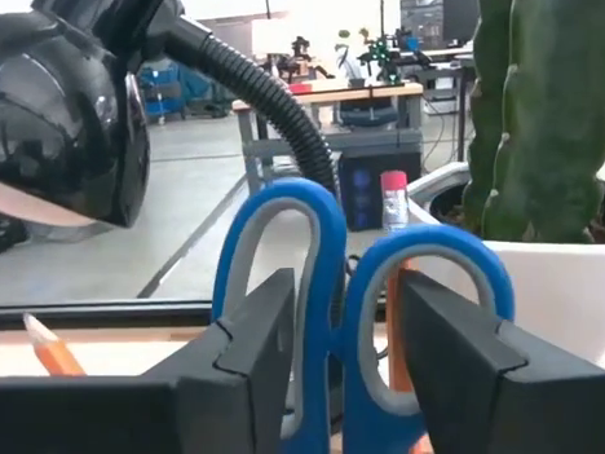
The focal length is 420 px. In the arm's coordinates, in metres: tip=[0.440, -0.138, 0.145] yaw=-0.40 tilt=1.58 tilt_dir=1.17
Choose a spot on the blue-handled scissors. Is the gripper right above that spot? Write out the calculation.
Blue-handled scissors: at (352, 300)
Spot straight below the gripper: (354, 290)
Error right in the picture ≈ -0.001 m
Error up in the picture ≈ -0.006 m
Picture right, in the arm's axes = (cos(yaw), sin(yaw)) = (cos(-0.40), sin(-0.40)) = (0.921, -0.389)
Picture up, in the arm's axes = (-sin(yaw), cos(yaw)) = (0.389, 0.921)
Move = error right × picture right + error up × picture up = -0.001 × (0.921, -0.389) + (-0.006) × (0.389, 0.921) = (-0.003, -0.005) m
Target = tip + move = (0.440, -0.138) + (-0.003, -0.005) = (0.437, -0.143) m
Length of the move = √((-0.003)² + (-0.005)²) = 0.006 m
Lined up (within 0.02 m)? 0.006 < 0.02, so yes
